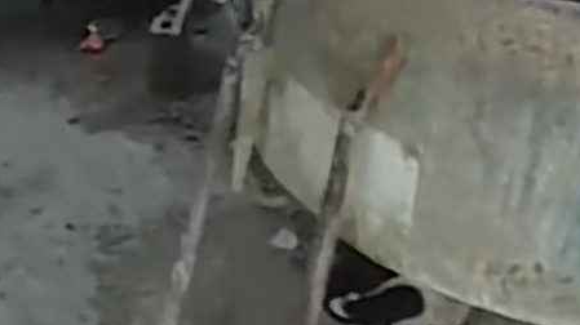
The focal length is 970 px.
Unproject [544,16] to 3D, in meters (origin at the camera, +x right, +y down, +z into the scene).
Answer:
(0.328, -0.189, 1.269)

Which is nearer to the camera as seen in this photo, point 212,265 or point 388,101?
point 388,101

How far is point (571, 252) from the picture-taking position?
141.3cm

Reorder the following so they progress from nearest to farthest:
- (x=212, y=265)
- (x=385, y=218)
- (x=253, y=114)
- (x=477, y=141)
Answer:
(x=477, y=141)
(x=385, y=218)
(x=253, y=114)
(x=212, y=265)

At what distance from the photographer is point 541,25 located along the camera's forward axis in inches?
50.18

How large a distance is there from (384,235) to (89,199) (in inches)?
51.79

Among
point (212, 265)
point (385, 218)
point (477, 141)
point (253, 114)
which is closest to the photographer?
point (477, 141)

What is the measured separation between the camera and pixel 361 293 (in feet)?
6.986

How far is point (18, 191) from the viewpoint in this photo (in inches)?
107.79

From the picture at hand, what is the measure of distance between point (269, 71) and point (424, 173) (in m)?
0.421

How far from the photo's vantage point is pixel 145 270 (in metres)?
2.472

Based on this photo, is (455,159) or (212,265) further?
(212,265)

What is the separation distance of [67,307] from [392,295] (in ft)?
2.631

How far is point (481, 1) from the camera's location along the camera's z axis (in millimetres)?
1310

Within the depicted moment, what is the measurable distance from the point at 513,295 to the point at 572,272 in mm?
102

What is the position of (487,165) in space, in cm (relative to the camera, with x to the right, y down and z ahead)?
(28.4, 0.5, 140.8)

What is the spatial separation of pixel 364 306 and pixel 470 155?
2.589 ft

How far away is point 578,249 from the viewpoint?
140.7 centimetres

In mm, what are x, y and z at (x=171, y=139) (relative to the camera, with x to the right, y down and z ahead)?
(-344, -65, 2803)

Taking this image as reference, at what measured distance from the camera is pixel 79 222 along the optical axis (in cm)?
262.1

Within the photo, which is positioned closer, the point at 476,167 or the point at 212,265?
the point at 476,167

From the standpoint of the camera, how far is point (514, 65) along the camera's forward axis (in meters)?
1.316

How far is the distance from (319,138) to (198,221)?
30.8cm
